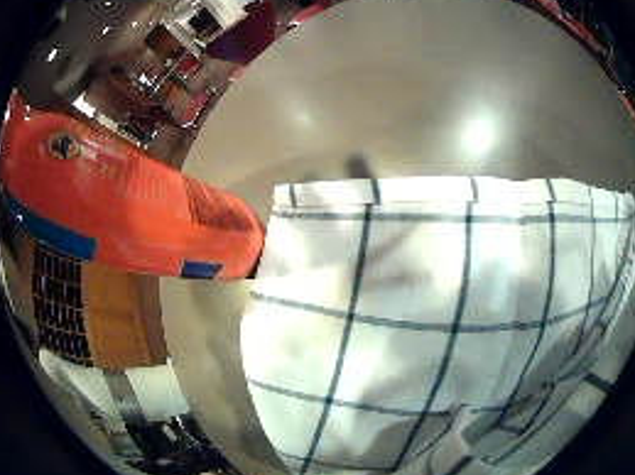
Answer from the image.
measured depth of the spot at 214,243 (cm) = 8.9
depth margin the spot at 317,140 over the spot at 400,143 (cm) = 2.8
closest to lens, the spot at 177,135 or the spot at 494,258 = spot at 494,258
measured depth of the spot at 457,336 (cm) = 7.3
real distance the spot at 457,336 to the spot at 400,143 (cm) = 11.9
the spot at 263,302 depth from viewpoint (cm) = 12.2
